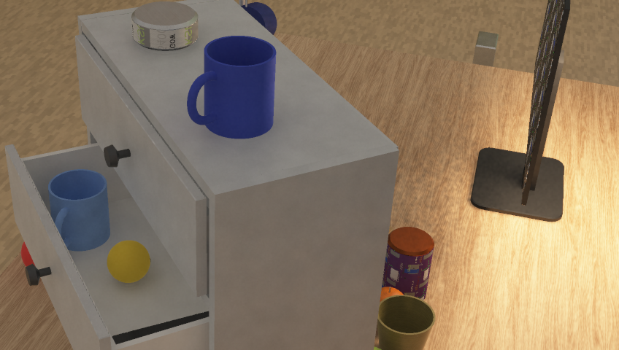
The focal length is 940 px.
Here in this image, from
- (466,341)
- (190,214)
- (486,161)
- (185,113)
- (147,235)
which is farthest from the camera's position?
(486,161)

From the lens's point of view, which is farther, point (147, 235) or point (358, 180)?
point (147, 235)

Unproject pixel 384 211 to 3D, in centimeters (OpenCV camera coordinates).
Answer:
(8.4, 4.1, 105.6)

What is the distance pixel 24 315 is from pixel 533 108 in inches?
37.02

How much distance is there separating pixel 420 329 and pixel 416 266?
0.101 metres

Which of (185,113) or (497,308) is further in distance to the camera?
(497,308)

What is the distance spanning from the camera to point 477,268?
5.214 feet

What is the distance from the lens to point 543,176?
1.831 meters

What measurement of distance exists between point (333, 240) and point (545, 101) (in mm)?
531

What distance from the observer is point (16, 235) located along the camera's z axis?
273.3cm

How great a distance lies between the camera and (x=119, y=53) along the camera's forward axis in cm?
117.6

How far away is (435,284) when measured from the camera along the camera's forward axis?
154.7cm

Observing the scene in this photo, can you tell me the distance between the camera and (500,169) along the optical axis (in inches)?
72.52

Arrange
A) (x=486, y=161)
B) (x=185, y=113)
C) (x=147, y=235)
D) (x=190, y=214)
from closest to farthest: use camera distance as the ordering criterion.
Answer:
(x=190, y=214)
(x=185, y=113)
(x=147, y=235)
(x=486, y=161)

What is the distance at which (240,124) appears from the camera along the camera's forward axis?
1009 mm

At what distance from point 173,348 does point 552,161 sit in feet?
3.532

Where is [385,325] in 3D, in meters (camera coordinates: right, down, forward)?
(0.108, 0.216, 1.341)

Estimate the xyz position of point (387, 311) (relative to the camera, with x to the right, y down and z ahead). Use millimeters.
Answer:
(117, 205, 1401)

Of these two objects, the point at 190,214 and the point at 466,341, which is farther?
the point at 466,341

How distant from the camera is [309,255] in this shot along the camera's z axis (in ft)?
3.396

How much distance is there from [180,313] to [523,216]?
76.7 cm

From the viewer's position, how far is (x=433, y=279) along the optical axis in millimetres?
1558

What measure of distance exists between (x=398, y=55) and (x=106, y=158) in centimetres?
126.8
